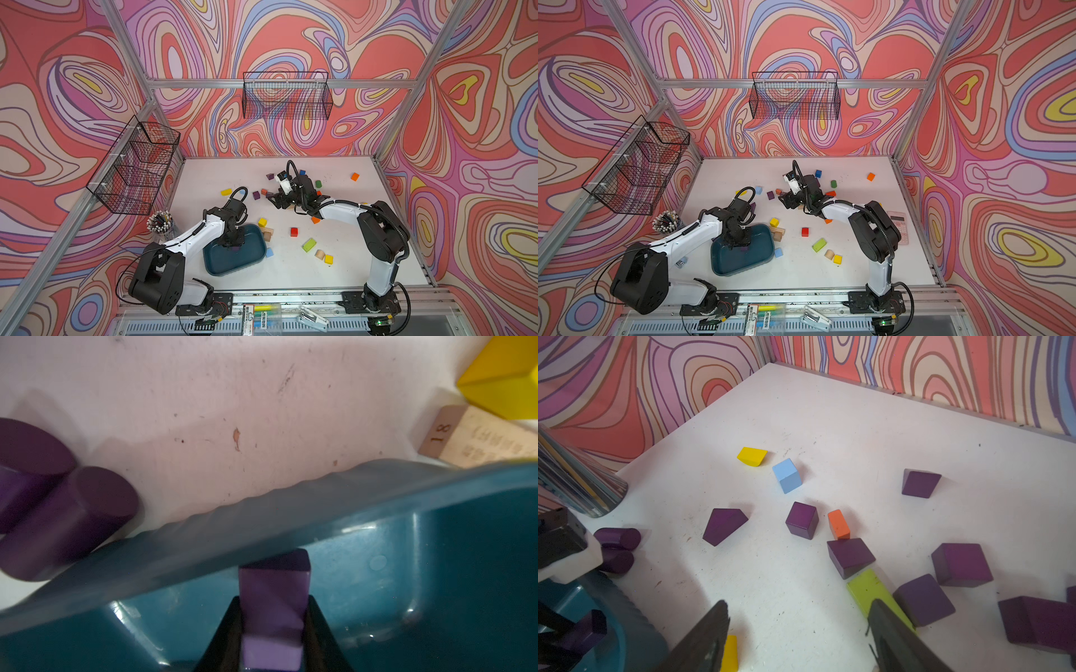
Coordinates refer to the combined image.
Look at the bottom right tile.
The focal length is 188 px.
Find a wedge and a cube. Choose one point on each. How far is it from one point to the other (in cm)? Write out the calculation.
Wedge: at (724, 525), depth ≈ 25.4 cm
Cube: at (802, 520), depth ≈ 22.2 cm
Offset in the image plane ≈ 10.6 cm
Depth offset = 25.4 − 22.2 = 3.2 cm
Straight-line distance = √(offset in the image plane² + depth offset²) = √(10.6² + 3.2²) = 11.1 cm
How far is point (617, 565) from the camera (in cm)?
26.5
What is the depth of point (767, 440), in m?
0.365
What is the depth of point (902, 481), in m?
0.253
